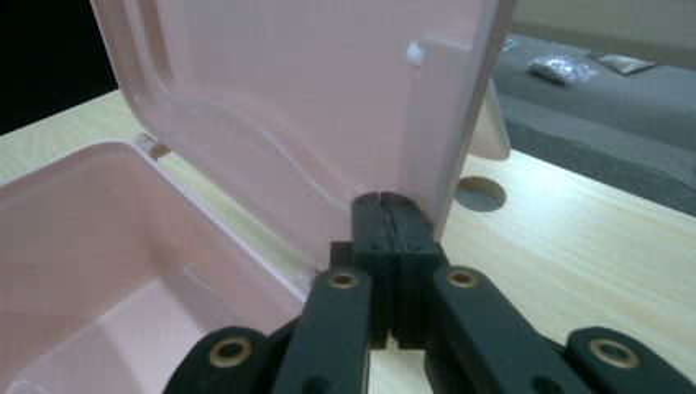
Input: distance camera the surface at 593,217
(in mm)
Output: 313 mm or so.
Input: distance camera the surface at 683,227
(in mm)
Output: 299 mm or so.
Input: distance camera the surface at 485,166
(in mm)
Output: 369 mm or so.
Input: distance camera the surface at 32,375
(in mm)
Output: 244 mm or so.
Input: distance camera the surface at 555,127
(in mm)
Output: 1249 mm or so.
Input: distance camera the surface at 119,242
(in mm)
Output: 252 mm or so.
